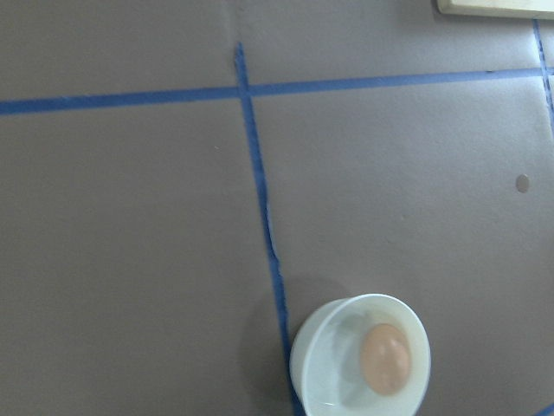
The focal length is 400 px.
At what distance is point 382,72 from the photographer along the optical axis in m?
0.396

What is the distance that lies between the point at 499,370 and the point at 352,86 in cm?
34.2

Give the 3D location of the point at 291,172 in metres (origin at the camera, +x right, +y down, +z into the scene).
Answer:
(0.012, -0.033, 0.348)

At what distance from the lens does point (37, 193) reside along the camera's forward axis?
0.270m

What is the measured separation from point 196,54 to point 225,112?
0.050 meters

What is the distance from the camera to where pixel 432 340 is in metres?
0.400

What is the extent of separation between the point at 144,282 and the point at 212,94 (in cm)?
15.6

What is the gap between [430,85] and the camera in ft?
1.379

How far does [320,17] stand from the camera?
0.371 meters

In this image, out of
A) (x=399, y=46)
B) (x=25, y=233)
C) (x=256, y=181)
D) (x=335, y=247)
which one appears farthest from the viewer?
(x=399, y=46)

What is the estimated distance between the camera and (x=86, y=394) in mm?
275

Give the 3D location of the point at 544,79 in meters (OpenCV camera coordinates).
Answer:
(0.333, -0.163, 0.499)

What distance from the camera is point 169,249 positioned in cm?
30.3

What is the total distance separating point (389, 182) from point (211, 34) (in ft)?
0.685

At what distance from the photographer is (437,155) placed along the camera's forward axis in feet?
1.373

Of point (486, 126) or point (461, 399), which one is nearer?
point (461, 399)

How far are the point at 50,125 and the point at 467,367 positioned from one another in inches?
17.28

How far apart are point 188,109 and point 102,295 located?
15.2 centimetres

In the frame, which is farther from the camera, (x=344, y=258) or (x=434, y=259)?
(x=434, y=259)

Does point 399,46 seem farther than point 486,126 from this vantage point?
No

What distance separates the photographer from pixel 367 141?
383mm

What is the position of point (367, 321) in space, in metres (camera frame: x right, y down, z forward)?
(0.082, 0.101, 0.368)

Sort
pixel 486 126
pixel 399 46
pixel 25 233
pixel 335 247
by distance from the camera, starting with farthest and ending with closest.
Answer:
1. pixel 486 126
2. pixel 399 46
3. pixel 335 247
4. pixel 25 233
